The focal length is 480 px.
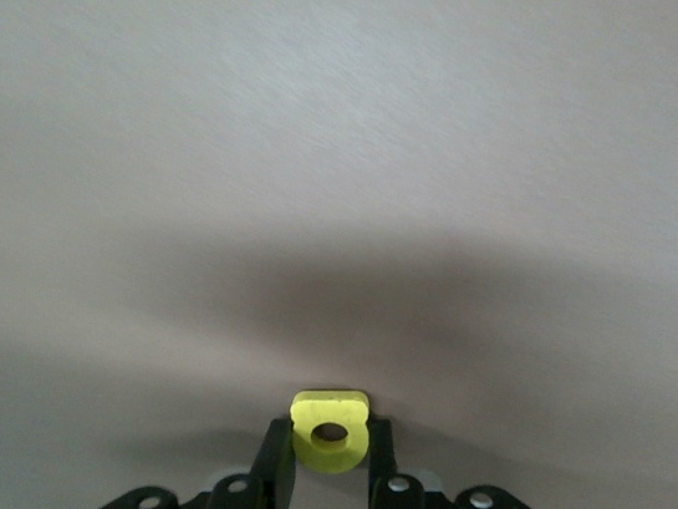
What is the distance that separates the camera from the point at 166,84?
0.15 m

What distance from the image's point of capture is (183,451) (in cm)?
16.7

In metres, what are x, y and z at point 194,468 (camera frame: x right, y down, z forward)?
(-0.050, 0.074, 0.167)

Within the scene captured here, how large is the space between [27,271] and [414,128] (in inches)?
5.26

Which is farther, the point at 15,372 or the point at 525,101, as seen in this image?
the point at 15,372

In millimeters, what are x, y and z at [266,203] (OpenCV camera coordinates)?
(-22, -16, 152)

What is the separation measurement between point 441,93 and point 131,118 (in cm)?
9.5

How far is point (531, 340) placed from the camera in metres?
0.15

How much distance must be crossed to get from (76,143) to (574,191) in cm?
15.5

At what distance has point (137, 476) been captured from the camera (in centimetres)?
16.9

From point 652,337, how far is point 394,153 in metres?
0.10

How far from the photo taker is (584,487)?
0.513 ft

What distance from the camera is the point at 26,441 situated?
171mm

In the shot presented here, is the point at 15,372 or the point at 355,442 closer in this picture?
the point at 355,442

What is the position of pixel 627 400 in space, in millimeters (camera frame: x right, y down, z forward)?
(94, 47, 151)

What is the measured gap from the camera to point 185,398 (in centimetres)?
16.4

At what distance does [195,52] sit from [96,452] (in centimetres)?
13.8

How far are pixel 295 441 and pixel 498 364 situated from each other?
0.07 meters

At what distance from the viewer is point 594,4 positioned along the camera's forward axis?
0.444 ft

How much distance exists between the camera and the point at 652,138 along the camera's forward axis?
5.47 inches

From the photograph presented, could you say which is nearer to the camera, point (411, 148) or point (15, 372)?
point (411, 148)
